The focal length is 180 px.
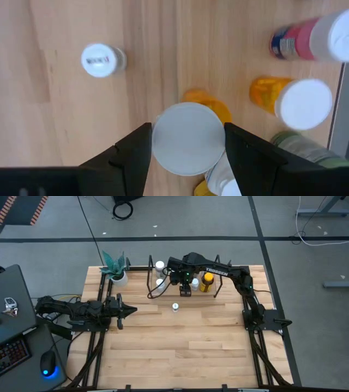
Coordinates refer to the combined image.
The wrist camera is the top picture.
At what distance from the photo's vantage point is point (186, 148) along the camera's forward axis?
0.106 m

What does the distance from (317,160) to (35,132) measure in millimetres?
357

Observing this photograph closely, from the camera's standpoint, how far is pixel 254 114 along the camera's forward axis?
0.217m

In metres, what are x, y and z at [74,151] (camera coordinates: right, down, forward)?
(-0.153, 0.082, 0.270)

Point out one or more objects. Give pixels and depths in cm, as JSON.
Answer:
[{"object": "white cap", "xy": [297, 101], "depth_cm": 14.4}, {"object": "orange-bodied bottle", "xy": [188, 137], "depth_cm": 10.5}]

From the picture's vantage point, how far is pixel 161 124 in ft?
0.341

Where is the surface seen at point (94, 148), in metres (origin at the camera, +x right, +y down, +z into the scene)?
(-0.123, 0.077, 0.270)

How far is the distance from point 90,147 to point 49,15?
0.191 m

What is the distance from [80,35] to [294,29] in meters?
0.248

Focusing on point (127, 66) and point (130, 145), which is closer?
point (130, 145)

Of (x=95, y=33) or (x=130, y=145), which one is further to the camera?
(x=95, y=33)

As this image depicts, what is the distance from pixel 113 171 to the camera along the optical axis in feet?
0.174

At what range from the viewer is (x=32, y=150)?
0.268m

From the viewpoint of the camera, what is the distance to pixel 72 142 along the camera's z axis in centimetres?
26.7

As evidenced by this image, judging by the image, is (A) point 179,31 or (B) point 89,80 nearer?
(A) point 179,31

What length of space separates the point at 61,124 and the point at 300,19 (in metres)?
0.341

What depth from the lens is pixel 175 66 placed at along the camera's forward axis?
0.245 metres

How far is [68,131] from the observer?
0.862ft
